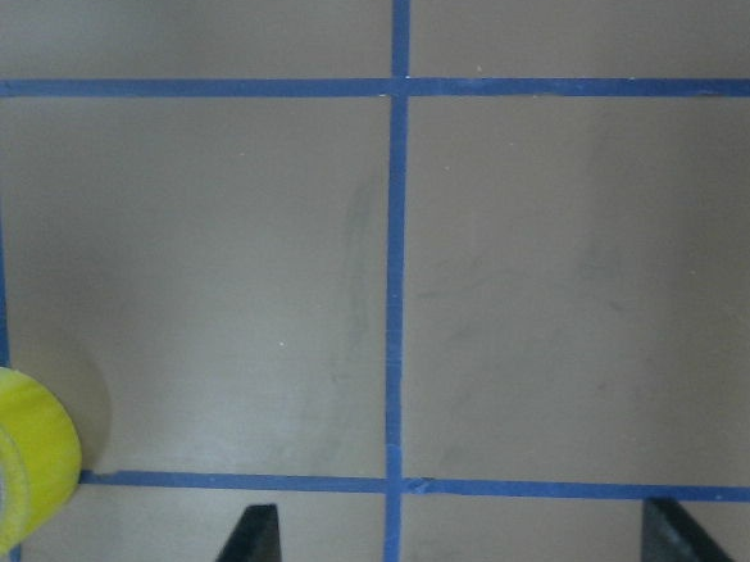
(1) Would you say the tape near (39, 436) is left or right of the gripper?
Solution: It's left for the tape near (39, 436).
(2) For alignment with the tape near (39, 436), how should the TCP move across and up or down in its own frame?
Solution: The gripper should go 9.0 inches to the left and 1.7 inches down.
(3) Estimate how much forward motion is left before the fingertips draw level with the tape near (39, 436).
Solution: 7.0 inches in the pointing direction.
